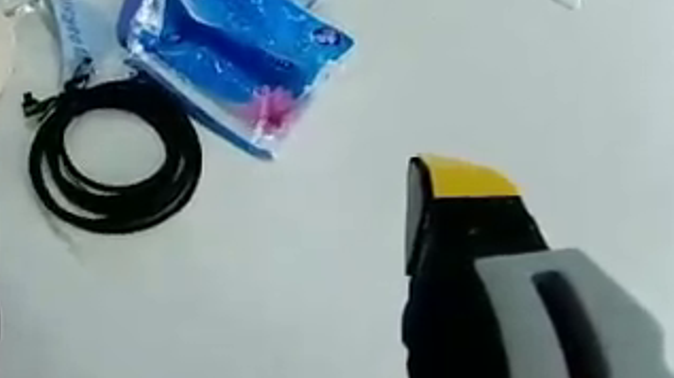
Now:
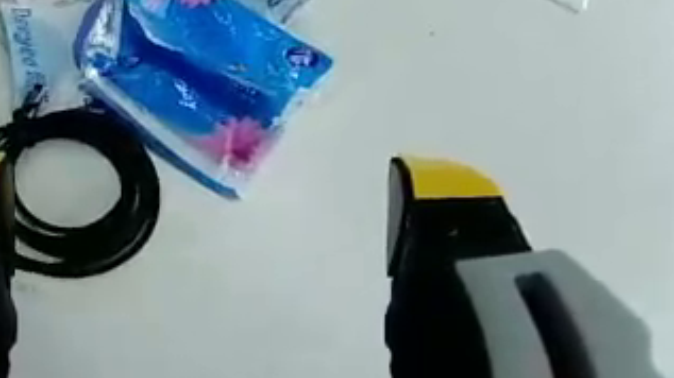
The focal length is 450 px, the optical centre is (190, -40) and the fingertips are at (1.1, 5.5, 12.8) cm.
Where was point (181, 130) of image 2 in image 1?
[221, 99]
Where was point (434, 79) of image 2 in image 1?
[443, 62]
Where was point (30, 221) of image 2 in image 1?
[80, 181]
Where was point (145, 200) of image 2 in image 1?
[188, 164]
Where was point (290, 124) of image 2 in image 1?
[318, 93]
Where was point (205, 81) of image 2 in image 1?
[242, 56]
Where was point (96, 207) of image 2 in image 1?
[143, 168]
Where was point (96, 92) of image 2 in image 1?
[142, 65]
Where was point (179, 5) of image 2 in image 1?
out of view
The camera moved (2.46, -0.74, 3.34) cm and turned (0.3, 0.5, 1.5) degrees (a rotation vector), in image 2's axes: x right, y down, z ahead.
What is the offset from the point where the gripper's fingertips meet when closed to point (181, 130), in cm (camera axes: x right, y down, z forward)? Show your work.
Same point in image 1: (221, 99)
Lens distortion: small
With the camera's turn undone = (221, 99) rotated by (-0.3, -0.5, -1.5) degrees = (221, 101)
Shift in x = 221 - 181 = 40 px
Pixels from centre = 221 - 190 = 31 px
Depth = (focal length * move right - pixels from centre * move ahead) / shift = (450 * 2.46 - 31 * 3.34) / 40 = (1107 - 103.54) / 40 = 1003.46 / 40 = 25.1 cm
Right of the camera ~ -0.5 cm
Down from the camera ~ 10.0 cm
From the fingertips = (right, down, depth) - fingertips = (-0.5, 10.0, 25.1) - (1.1, 5.5, 12.8) = (-1.6, 4.5, 12.3) cm
Between the fingers? no
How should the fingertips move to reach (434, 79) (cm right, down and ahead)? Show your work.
Same point in image 1: (443, 62)
Lens distortion: too large to triangulate
Depth ~ 25.8 cm
Right of the camera ~ 16.1 cm
Down from the camera ~ 7.9 cm
From the fingertips = (right, down, depth) - fingertips = (16.1, 7.9, 25.8) - (1.1, 5.5, 12.8) = (15.0, 2.4, 13.0) cm
Between the fingers? no
